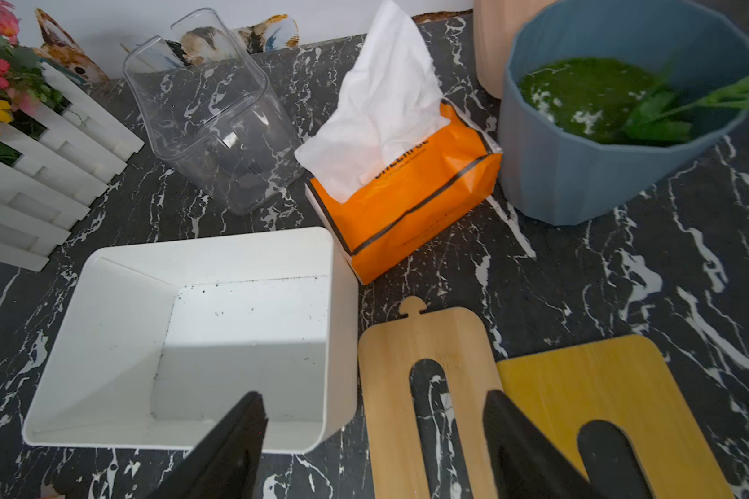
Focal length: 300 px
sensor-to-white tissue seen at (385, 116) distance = 23.4cm
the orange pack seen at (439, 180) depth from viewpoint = 24.3cm
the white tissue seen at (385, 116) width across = 7.9cm
